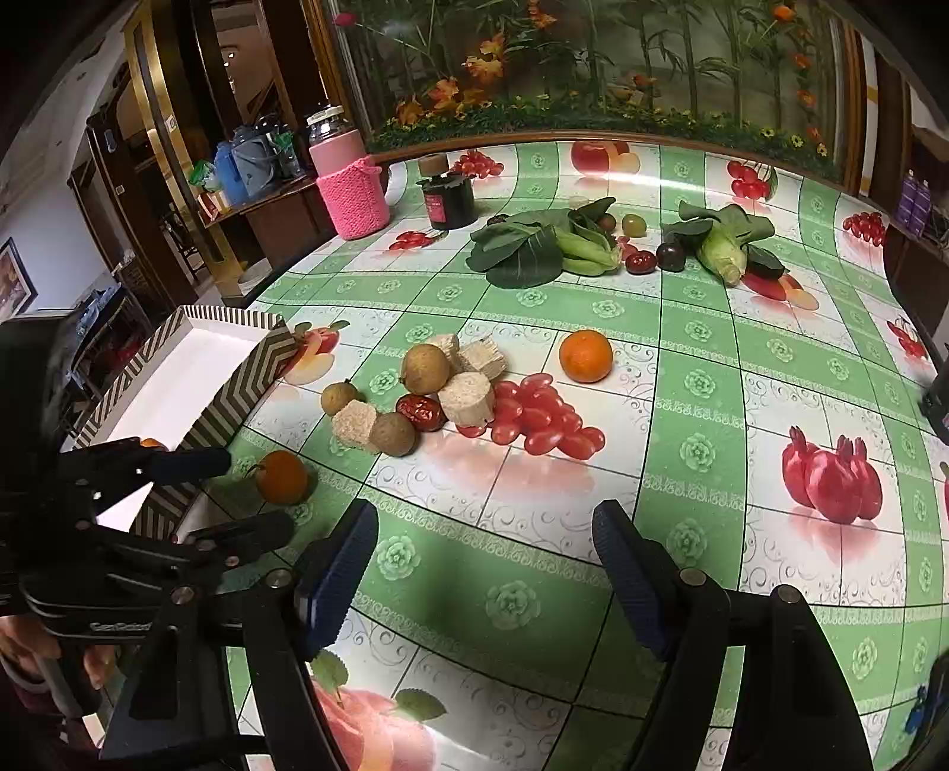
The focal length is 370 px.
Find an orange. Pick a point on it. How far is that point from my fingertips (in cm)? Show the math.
Where the fingertips would meet: pixel (487, 509), depth: about 12.9 cm
Orange: pixel (585, 351), depth: about 19.2 cm
Ahead = object depth - fingertip depth = 19.2 - 12.9 = 6.3 cm
Right of the fingertips: about 5.4 cm
Down from the fingertips: about -6.7 cm
Total distance = sqrt(ahead^2 + right^2 + down^2) = sqrt(6.3^2 + 5.4^2 + (-6.7)^2) = 10.7 cm
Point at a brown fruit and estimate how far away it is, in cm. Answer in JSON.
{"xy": [282, 477], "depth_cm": 17.1}
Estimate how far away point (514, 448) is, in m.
0.187
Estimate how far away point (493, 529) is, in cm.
16.1
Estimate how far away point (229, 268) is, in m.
1.693
